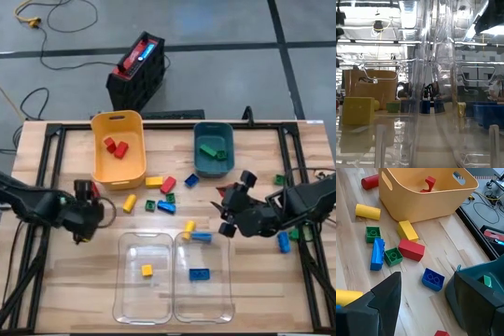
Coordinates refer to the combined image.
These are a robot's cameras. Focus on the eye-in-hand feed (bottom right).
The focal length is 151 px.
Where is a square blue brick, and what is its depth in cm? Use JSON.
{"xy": [433, 279], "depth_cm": 33.3}
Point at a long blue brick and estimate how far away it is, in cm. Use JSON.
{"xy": [377, 254], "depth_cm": 30.8}
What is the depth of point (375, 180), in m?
0.462
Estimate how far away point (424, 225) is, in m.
0.451
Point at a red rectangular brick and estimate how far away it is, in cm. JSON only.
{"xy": [411, 249], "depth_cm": 34.5}
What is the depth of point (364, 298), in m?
0.066
